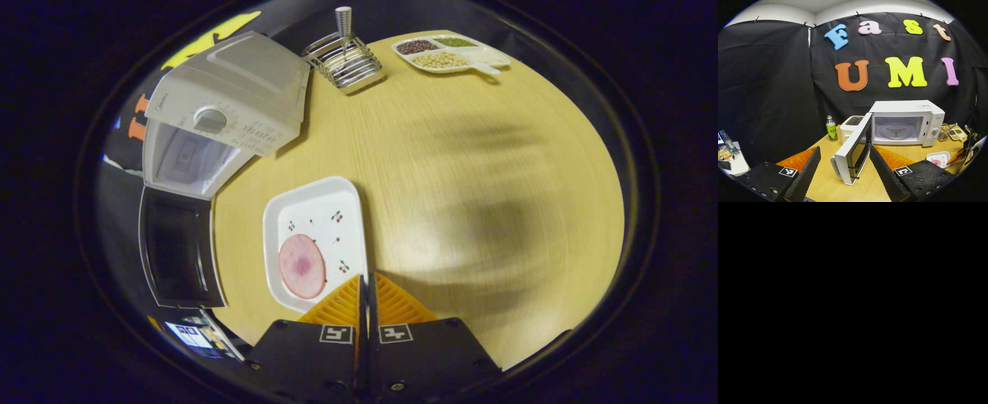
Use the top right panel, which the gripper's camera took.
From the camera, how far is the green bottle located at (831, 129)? approximately 580 mm
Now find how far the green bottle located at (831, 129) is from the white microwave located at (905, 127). approximately 479 mm
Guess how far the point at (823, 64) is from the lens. approximately 871 mm
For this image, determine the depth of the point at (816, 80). approximately 884 mm
